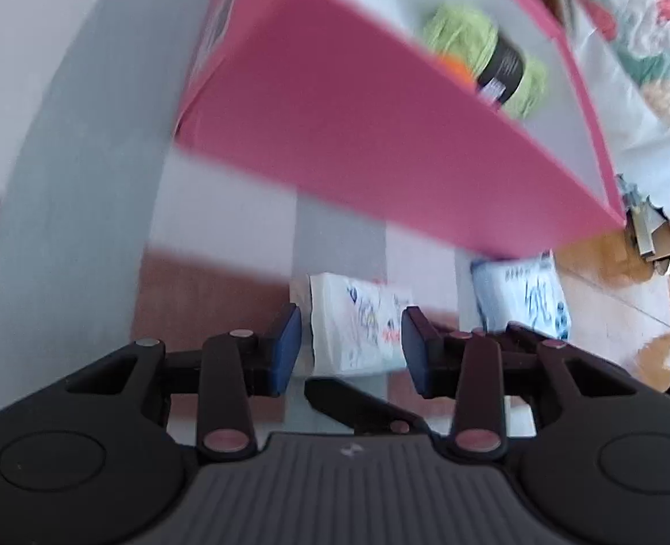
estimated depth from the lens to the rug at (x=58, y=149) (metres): 0.144
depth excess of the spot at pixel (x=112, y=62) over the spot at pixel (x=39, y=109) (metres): 0.025
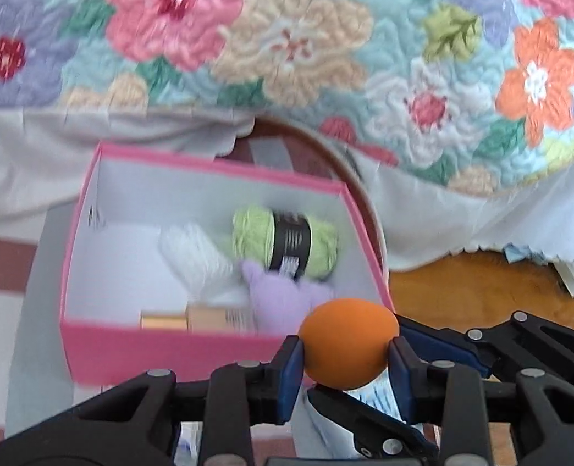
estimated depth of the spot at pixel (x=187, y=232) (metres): 0.451
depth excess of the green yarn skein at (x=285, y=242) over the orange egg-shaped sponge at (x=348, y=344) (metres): 0.296
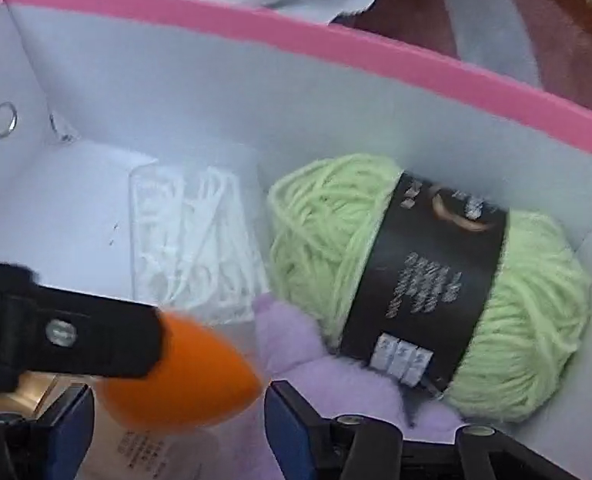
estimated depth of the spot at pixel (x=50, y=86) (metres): 0.273
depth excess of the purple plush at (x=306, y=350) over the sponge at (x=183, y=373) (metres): 0.065
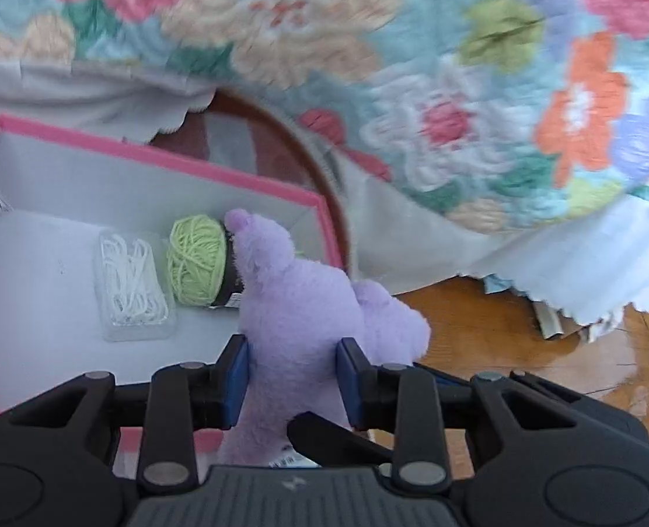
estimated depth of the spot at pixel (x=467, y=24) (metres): 0.261
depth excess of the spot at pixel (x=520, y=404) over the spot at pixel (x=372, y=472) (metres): 0.022
